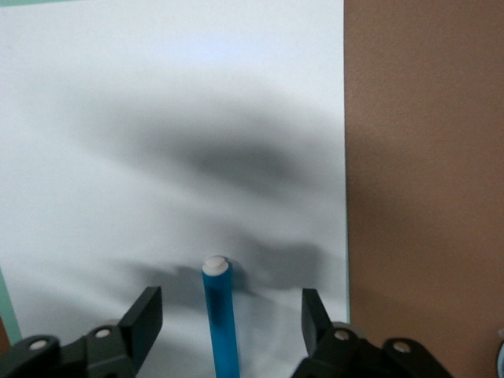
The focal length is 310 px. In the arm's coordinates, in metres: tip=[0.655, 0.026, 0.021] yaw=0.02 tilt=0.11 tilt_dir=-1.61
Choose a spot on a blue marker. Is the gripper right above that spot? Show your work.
Blue marker: pixel (218, 315)
Spot straight below the gripper: (235, 288)
Error right in the image: about -0.010 m
Error up in the image: about -0.014 m
Image right, in the arm's axes = (cos(yaw), sin(yaw)) = (cos(0.02), sin(0.02)) = (1.000, 0.020)
Image up, in the arm's axes = (-sin(yaw), cos(yaw)) = (-0.020, 1.000)
Move = error right * image right + error up * image up = -0.010 * (1.000, 0.020) + (-0.014) * (-0.020, 1.000) = (-0.010, -0.014) m
Goal = tip + move = (0.655, 0.026) + (-0.010, -0.014) = (0.645, 0.012) m
Distance to move = sqrt((-0.010)^2 + (-0.014)^2) = 0.017 m
Lined up (within 0.02 m)? 0.017 < 0.02, so yes
